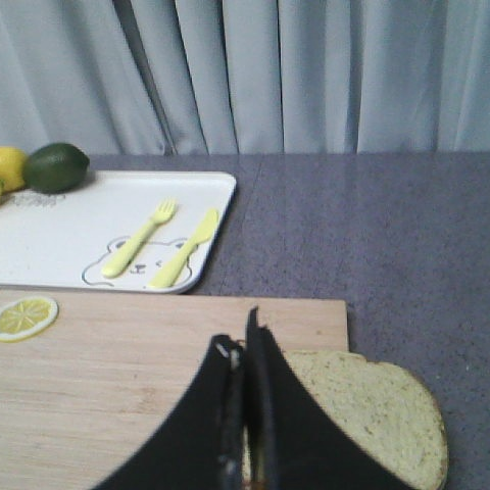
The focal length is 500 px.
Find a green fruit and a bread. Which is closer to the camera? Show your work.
Green fruit: pixel (56, 167), depth ≈ 66.3 cm
Bread: pixel (376, 400), depth ≈ 32.5 cm
Comparison: 32.5 < 66.3
Answer: bread
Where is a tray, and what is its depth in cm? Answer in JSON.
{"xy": [38, 240], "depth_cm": 59.2}
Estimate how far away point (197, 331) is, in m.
0.418
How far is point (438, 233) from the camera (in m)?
0.545
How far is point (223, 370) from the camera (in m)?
0.093
